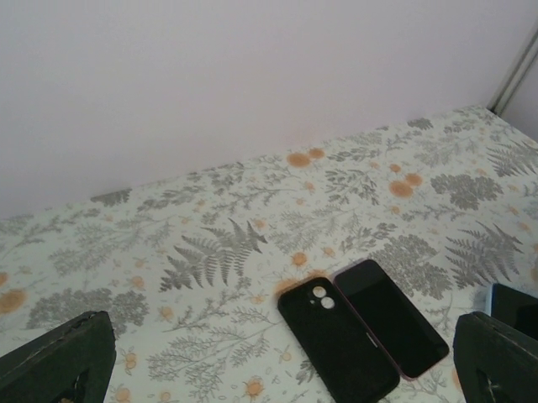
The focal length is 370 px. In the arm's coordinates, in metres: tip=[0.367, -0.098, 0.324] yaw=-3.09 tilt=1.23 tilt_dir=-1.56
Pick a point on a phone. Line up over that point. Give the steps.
Phone: pixel (416, 348)
Where the gripper would land: below the image
Offset right in the image ≈ 0.177 m
Offset up in the image ≈ 0.133 m
Image right, in the arm's axes = (cos(yaw), sin(yaw)) = (cos(-3.09), sin(-3.09)) = (-0.999, -0.052)
Image up, in the arm's axes = (-sin(yaw), cos(yaw)) = (0.052, -0.999)
Move = offset right × image right + offset up × image up = 0.177 × (-0.999, -0.052) + 0.133 × (0.052, -0.999) = (-0.170, -0.142) m
Goal = tip + move = (0.367, -0.098) + (-0.170, -0.142) = (0.197, -0.240) m
Length of the move = √((-0.170)² + (-0.142)²) = 0.222 m
Lined up to begin with (within 0.02 m)? 0.222 ≥ 0.02, so no
